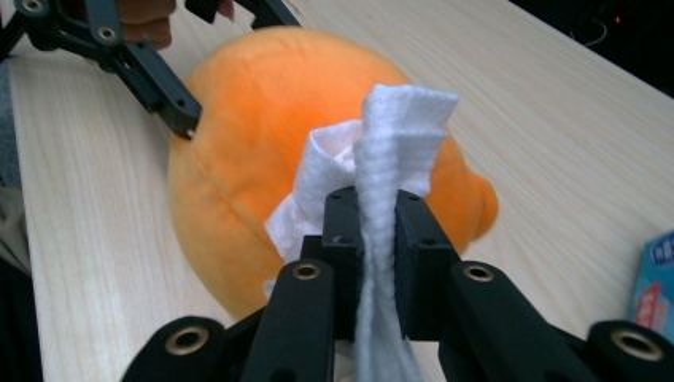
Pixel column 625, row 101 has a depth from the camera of 375 mm.
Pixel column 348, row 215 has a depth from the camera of 85 mm.
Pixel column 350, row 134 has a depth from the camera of 108 mm.
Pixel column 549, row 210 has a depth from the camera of 252 mm.
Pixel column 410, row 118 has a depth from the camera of 104 mm.
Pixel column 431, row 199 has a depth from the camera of 125 mm.
